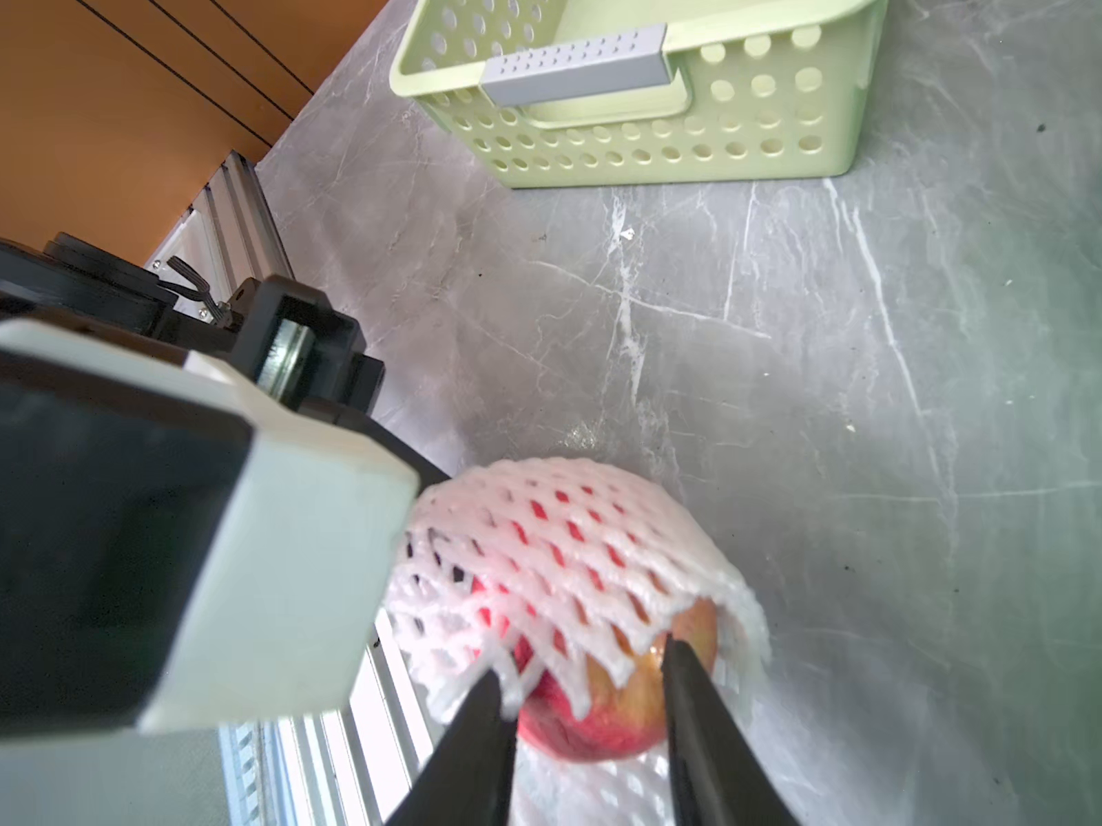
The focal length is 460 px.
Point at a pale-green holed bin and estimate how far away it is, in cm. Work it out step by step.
Pixel: (760, 107)
Edge pixels: (397, 93), (866, 93)
Apparent span = 866 - 397 = 469 px
Physical span: about 19.3 cm
Distance from the camera = focal length * physical span / apparent span = 460 * 19.3 / 469 = 18.9 cm
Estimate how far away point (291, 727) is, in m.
0.247
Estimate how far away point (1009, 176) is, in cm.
17.0
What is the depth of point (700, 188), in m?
0.227
